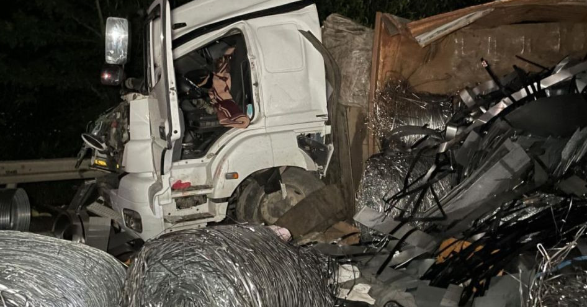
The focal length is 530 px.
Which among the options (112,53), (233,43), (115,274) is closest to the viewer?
(115,274)

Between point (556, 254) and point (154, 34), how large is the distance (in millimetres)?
3750

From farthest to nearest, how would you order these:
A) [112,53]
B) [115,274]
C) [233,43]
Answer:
[233,43], [112,53], [115,274]

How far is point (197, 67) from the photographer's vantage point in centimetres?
558

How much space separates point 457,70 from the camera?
550cm

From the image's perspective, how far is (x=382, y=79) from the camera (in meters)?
5.17

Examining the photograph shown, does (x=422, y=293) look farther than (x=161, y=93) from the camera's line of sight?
No

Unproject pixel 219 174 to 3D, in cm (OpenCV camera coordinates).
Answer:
(-71, 20, 502)

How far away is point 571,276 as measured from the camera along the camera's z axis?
244cm

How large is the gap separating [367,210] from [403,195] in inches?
18.0

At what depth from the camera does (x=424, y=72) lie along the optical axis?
5558mm

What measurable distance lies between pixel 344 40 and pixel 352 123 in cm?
87

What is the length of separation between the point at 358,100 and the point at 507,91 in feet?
4.51

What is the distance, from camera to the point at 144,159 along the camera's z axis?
4.94 metres

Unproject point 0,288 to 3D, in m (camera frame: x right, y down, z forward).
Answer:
(-1.35, 0.62, 2.42)

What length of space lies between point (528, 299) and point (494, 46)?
3550 millimetres

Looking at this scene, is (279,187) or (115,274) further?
(279,187)

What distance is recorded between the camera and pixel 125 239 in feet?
17.5

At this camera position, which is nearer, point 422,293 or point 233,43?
point 422,293

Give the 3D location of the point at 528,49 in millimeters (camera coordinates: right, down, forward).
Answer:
(2365, -1044, 5315)

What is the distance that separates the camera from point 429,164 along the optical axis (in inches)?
177

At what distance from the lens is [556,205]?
12.0ft

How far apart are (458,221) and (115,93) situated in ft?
23.1
